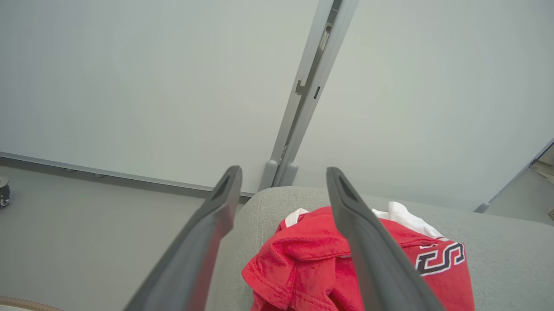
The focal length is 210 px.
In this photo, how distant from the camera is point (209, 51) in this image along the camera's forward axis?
535 mm

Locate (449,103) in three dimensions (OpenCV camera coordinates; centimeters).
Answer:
(53.6, -21.1, 64.2)

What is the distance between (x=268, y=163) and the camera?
72.9 centimetres

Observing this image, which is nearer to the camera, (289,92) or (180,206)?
(289,92)

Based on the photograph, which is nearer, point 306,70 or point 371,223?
point 371,223

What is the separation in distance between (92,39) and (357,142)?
79.0 centimetres

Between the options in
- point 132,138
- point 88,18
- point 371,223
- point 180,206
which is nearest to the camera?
point 371,223

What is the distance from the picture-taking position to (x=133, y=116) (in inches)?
23.95

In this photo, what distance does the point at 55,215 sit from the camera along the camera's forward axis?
62.8 cm

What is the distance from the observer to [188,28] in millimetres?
502

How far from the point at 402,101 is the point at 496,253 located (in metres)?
0.452

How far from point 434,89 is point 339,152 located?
331mm

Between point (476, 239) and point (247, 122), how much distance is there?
2.073 ft

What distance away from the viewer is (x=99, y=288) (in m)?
0.510

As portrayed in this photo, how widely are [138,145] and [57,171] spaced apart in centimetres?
41.7

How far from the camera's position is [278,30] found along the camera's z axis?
0.519 meters

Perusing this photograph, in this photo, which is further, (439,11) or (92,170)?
(92,170)

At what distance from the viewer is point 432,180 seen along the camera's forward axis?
2.706 ft

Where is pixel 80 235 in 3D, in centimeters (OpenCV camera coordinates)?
(-58.7, 19.5, 60.4)

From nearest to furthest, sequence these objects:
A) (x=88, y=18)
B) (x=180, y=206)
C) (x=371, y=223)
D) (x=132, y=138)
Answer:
(x=371, y=223)
(x=88, y=18)
(x=132, y=138)
(x=180, y=206)

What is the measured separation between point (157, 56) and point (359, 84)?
55.1cm

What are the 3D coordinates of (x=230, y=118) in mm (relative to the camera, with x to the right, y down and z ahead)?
(-139, -158, 635)

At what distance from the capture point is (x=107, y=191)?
761 mm
